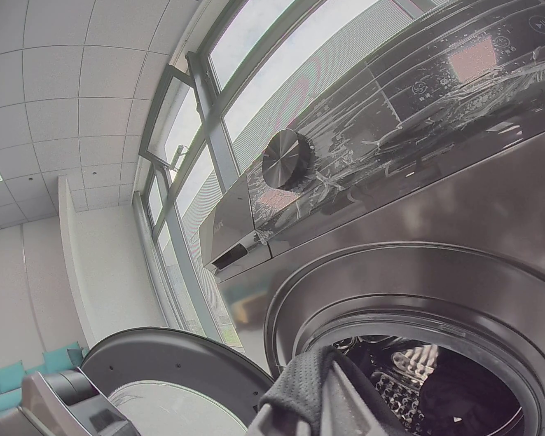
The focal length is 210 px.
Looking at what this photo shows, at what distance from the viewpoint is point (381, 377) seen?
0.421 meters

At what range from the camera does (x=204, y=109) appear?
1.707m

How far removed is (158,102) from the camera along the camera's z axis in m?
2.104

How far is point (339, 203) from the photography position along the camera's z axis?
0.175 meters

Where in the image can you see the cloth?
(296, 381)

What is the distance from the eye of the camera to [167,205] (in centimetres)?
279.1

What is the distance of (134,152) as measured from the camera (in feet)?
9.320

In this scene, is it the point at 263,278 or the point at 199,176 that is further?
the point at 199,176

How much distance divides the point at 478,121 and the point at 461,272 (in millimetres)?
103

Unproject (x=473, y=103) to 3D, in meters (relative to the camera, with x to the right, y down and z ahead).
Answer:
(0.116, -0.075, 0.087)

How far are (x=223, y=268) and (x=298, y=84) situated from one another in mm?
1219

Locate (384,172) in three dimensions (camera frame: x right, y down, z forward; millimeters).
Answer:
(80, -35, 141)

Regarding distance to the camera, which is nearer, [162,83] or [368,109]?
[368,109]

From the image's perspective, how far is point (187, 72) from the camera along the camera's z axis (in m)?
1.907

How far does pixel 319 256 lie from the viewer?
20.3 centimetres

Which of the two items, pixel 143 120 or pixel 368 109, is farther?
pixel 143 120

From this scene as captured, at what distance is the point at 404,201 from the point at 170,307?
12.779 ft

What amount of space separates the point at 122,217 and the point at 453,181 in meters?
4.545
